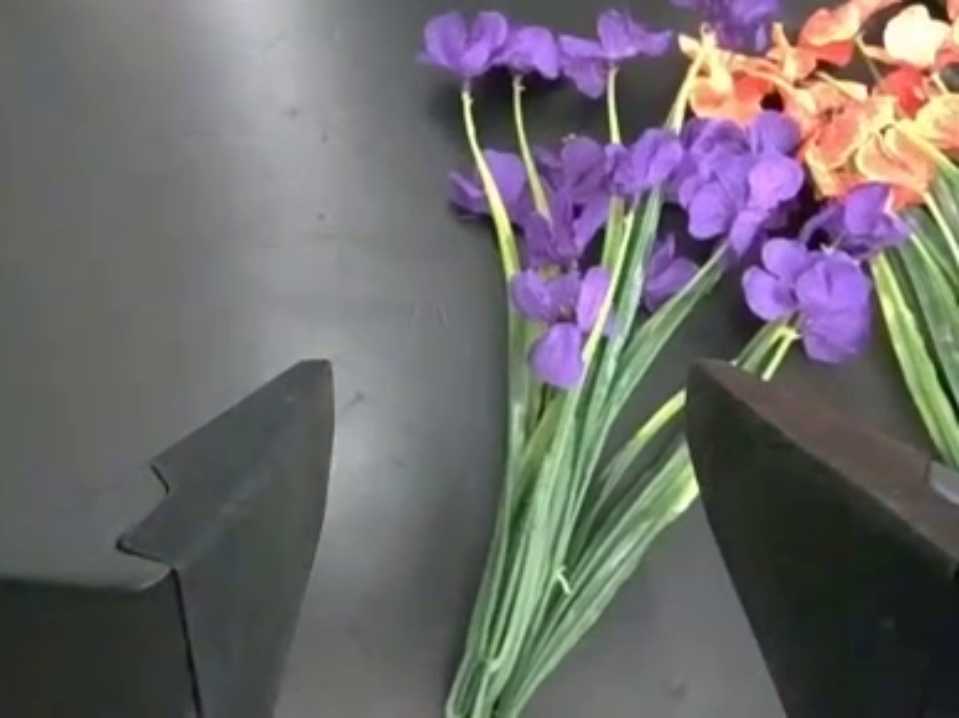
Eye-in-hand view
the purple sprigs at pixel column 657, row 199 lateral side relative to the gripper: right
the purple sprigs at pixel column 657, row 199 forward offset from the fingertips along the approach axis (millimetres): 125
